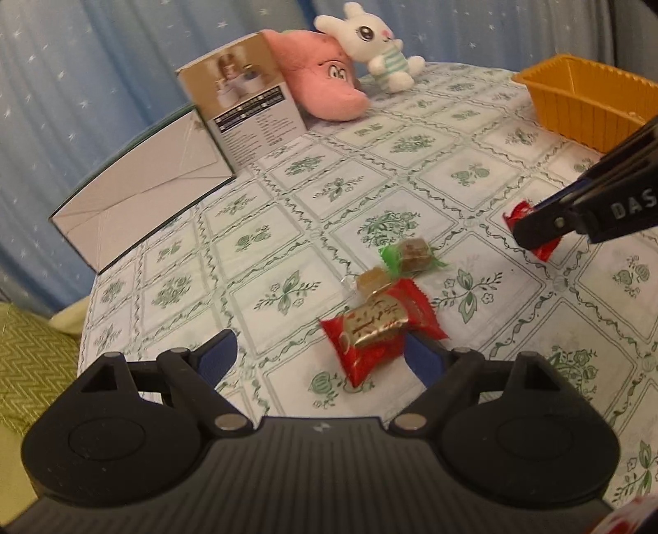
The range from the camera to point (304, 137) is 44.8 cm.
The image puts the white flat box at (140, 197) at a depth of 37.6 cm.
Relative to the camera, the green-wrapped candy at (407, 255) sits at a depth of 19.8 cm.
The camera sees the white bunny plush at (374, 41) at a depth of 39.9 cm.
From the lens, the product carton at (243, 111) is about 40.3 cm away.
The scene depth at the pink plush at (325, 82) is 41.7 cm.
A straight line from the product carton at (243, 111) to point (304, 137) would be 10.2 cm long.
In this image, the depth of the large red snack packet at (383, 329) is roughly 15.9 cm.
